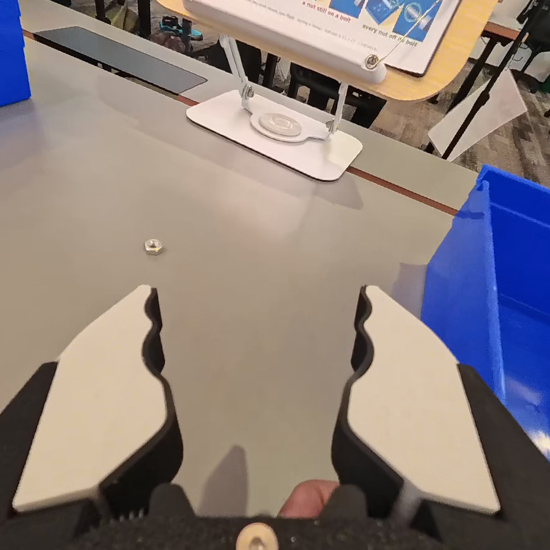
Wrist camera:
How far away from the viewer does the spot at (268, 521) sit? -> 0.048 meters
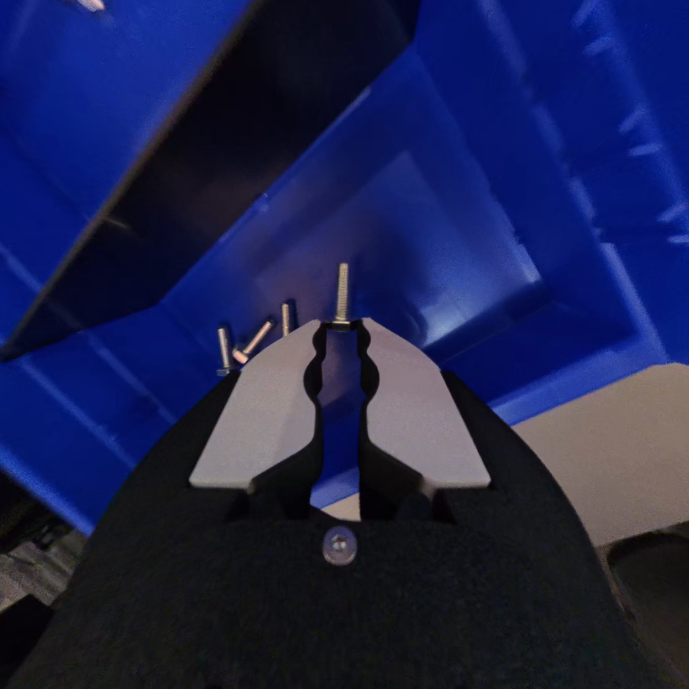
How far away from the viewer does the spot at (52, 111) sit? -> 0.150 meters
